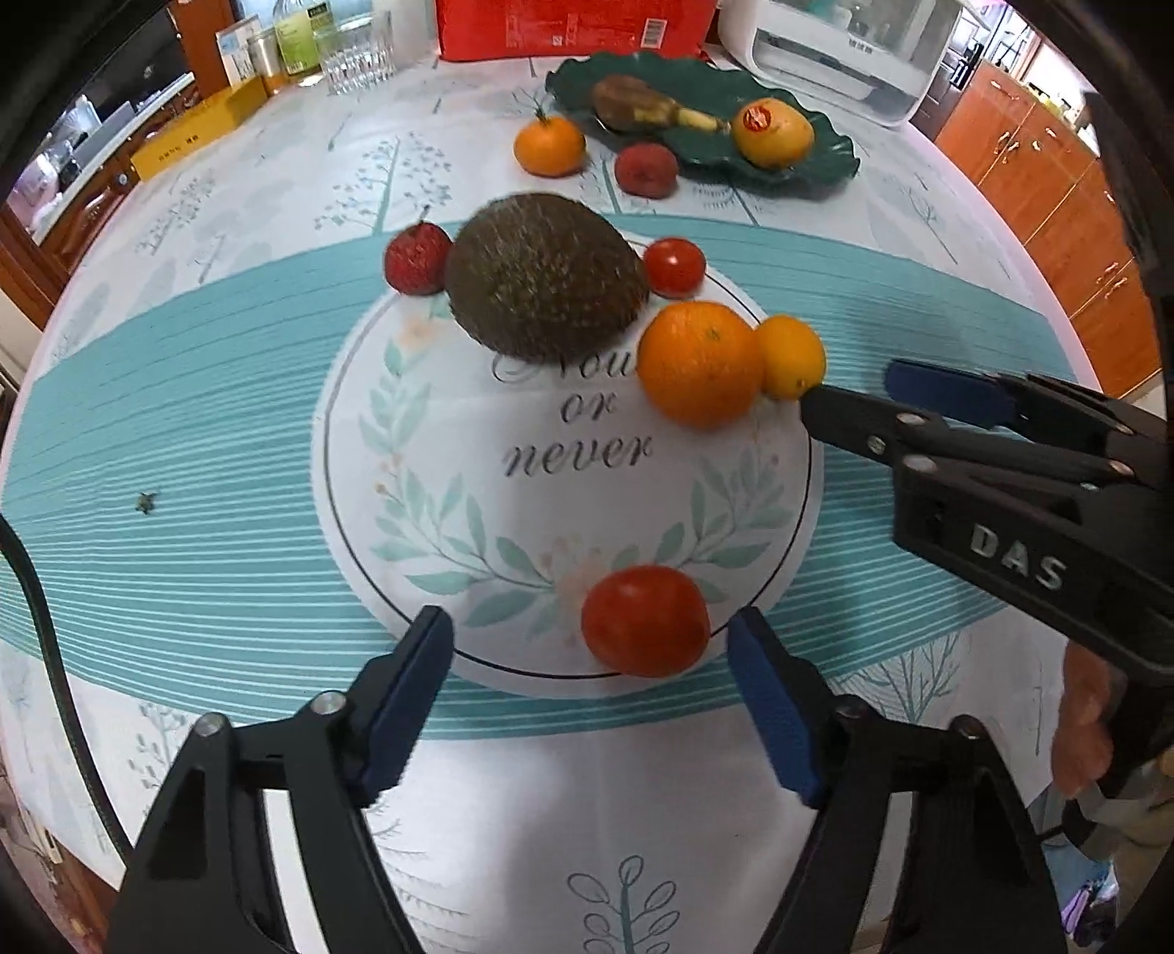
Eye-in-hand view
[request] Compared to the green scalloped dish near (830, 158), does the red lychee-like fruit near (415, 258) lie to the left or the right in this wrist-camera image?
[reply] left
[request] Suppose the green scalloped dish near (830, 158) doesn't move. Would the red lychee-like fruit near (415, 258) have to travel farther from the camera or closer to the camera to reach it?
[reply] farther
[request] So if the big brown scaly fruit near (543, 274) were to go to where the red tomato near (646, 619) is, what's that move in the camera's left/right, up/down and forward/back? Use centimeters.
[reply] right 2.9 cm; down 10.0 cm; back 0.3 cm
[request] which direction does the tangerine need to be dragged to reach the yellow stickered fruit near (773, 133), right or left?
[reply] right
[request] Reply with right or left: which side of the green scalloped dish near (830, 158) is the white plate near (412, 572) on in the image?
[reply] left
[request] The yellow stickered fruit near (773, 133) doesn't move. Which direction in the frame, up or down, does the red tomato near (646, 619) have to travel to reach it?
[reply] up
